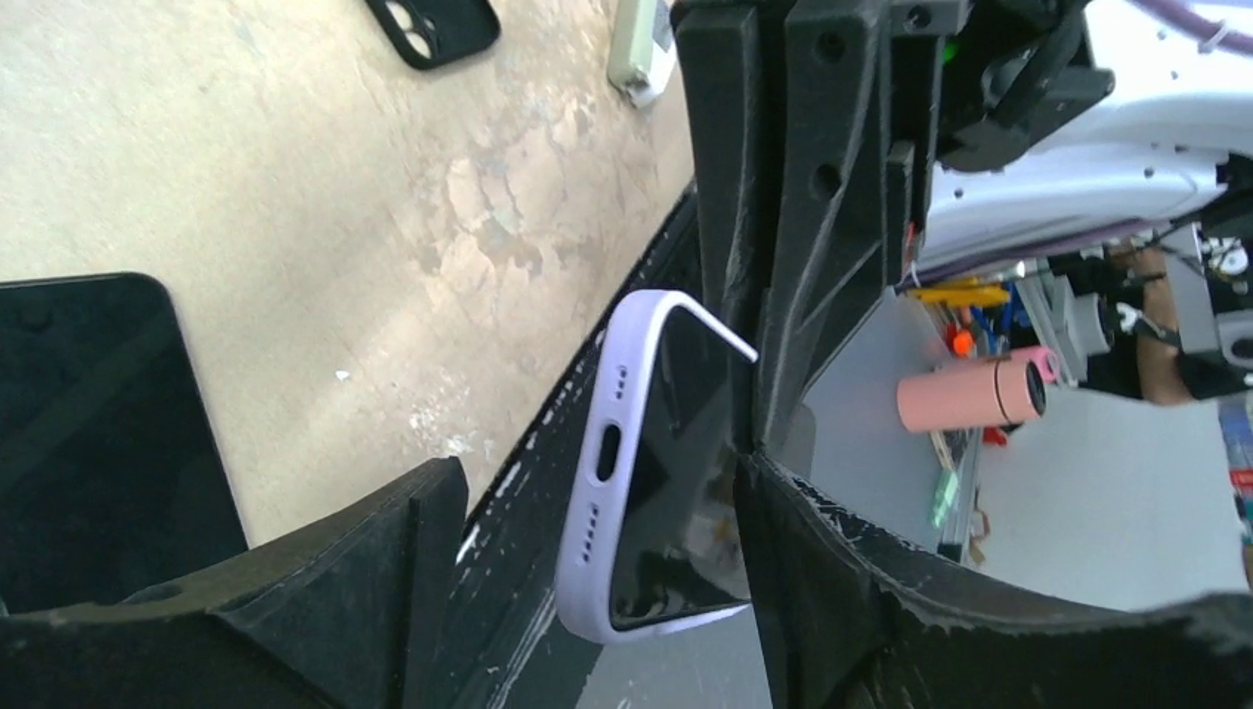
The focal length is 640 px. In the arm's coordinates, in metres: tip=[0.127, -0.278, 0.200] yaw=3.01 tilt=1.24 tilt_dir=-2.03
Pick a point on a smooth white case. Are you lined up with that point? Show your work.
Smooth white case: pixel (633, 333)
Going straight down, the gripper lands at: (602, 467)
Offset right in the picture ≈ -0.015 m (as if seen from straight overhead; perspective puts the point's pixel right of the landing spot)
Offset up in the picture ≈ 0.023 m
Picture right, in the arm's axes = (cos(yaw), sin(yaw)) = (cos(3.01), sin(3.01)) = (-0.991, 0.131)
Picture up, in the arm's axes = (-sin(yaw), cos(yaw)) = (-0.131, -0.991)
Move = offset right × picture right + offset up × picture up = -0.015 × (-0.991, 0.131) + 0.023 × (-0.131, -0.991) = (0.012, -0.025) m
New position = tip + move = (0.127, -0.278) + (0.012, -0.025) = (0.139, -0.303) m
Length of the move = √(0.012² + (-0.025)²) = 0.028 m
Lined up (within 0.02 m)? 0.028 ≥ 0.02, so no
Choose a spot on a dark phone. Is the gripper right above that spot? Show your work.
Dark phone: pixel (680, 576)
Going straight down, the gripper lands at: (602, 467)
Offset right in the picture ≈ 0.019 m
Offset up in the picture ≈ -0.025 m
Picture right, in the arm's axes = (cos(yaw), sin(yaw)) = (cos(3.01), sin(3.01)) = (-0.991, 0.131)
Picture up, in the arm's axes = (-sin(yaw), cos(yaw)) = (-0.131, -0.991)
Move = offset right × picture right + offset up × picture up = 0.019 × (-0.991, 0.131) + (-0.025) × (-0.131, -0.991) = (-0.016, 0.027) m
New position = tip + move = (0.127, -0.278) + (-0.016, 0.027) = (0.111, -0.251) m
Length of the move = √((-0.016)² + 0.027²) = 0.031 m
Lined up (within 0.02 m)? 0.031 ≥ 0.02, so no
